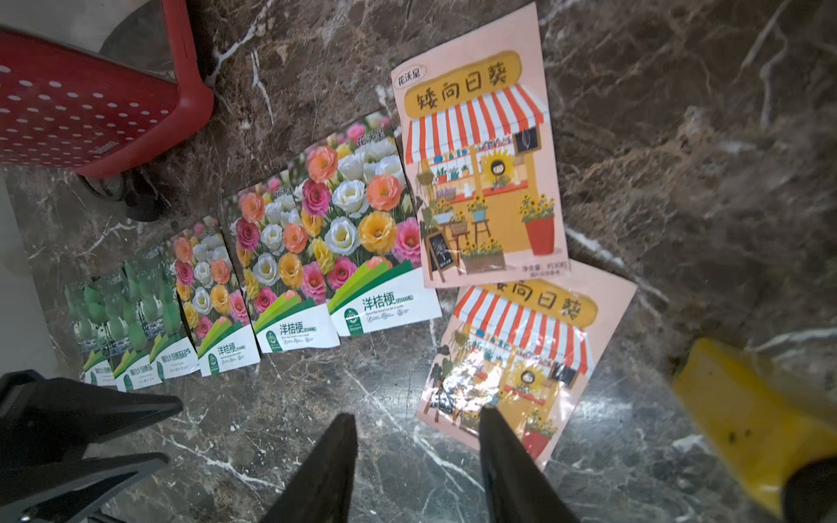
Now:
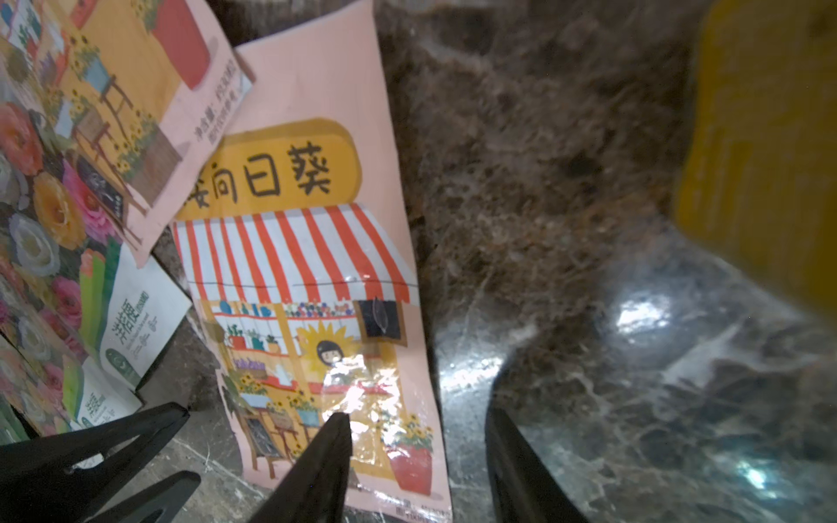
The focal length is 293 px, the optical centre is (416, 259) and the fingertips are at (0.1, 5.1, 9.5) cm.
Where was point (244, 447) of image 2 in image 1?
[425, 398]
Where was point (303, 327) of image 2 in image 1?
[522, 361]
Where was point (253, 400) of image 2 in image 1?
[459, 381]
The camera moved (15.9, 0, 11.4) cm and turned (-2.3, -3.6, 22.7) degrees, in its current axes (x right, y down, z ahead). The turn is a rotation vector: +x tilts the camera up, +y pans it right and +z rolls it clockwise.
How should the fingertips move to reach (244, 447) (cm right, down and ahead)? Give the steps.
Same point in image 1: (425, 398)
Lens distortion: small
With the camera's turn undone = (425, 398) rotated by (2.3, 3.6, -22.7) degrees = (493, 368)
Shift in x = 493 - 244 = 249 px
Pixels from centre = 493 - 416 = 77 px
Depth = (focal length · move right - pixels from centre · move ahead) / shift = (293 · 15.9 - 77 · 11.4) / 249 = (4658.7 - 877.8) / 249 = 3780.9 / 249 = 15.2 cm
Right of the camera ≈ -8.9 cm
Down from the camera ≈ 9.1 cm
From the fingertips = (right, down, depth) - fingertips = (-8.9, 9.1, 15.2) - (0.1, 5.1, 9.5) = (-9.0, 4.0, 5.7) cm
Between the fingers? no
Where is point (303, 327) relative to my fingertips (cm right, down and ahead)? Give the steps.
Same point in image 1: (522, 361)
Lens distortion: small
With the camera's turn undone = (522, 361) rotated by (2.3, 3.6, -22.7) degrees = (572, 298)
Shift in x = 572 - 303 = 269 px
Pixels from centre = 572 - 416 = 156 px
Depth = (focal length · move right - pixels from centre · move ahead) / shift = (293 · 15.9 - 156 · 11.4) / 269 = (4658.7 - 1778.4) / 269 = 2880.3 / 269 = 10.7 cm
Right of the camera ≈ -4.1 cm
Down from the camera ≈ 2.3 cm
From the fingertips = (right, down, depth) - fingertips = (-4.1, 2.3, 10.7) - (0.1, 5.1, 9.5) = (-4.2, -2.8, 1.2) cm
Between the fingers? no
